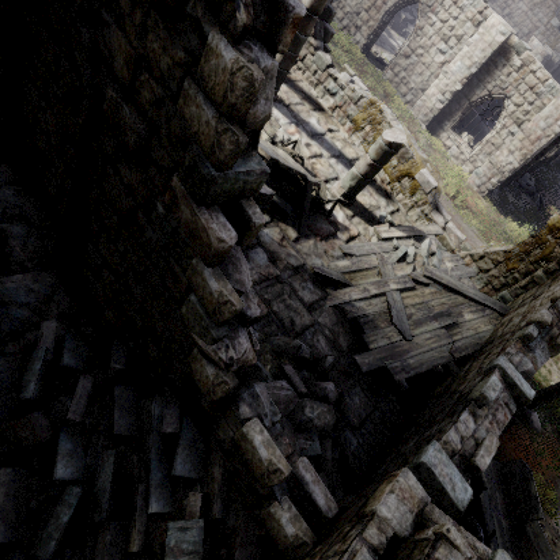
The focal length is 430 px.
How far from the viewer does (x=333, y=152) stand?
12.7 m

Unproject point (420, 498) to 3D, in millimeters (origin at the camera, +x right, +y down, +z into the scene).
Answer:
(1494, 2299, 4311)

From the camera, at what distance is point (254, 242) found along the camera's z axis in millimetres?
8854

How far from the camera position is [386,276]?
390 inches

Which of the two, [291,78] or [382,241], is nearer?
[382,241]

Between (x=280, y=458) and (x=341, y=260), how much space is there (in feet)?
20.2

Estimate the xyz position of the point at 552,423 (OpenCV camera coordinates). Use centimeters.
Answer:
(919, 483, 1329)

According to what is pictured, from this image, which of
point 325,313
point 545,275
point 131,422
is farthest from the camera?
point 545,275

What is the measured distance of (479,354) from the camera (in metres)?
8.75

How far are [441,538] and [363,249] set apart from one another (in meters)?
7.47

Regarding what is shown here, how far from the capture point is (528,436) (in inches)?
481

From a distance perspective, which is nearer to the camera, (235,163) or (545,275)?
(235,163)

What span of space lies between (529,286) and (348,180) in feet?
18.1

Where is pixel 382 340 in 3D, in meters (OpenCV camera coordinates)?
(2.14, 1.25, 8.63)

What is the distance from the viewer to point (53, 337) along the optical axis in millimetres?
5827

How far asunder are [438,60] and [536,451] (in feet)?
64.4

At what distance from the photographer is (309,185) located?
32.0ft

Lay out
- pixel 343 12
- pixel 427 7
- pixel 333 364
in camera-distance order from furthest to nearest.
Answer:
pixel 343 12
pixel 427 7
pixel 333 364

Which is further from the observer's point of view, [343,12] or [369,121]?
[343,12]

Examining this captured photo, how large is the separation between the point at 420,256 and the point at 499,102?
24.8 metres

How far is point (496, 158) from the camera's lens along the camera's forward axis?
841 inches

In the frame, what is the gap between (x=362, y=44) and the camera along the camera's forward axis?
81.3 feet

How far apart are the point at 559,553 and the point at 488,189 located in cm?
1746
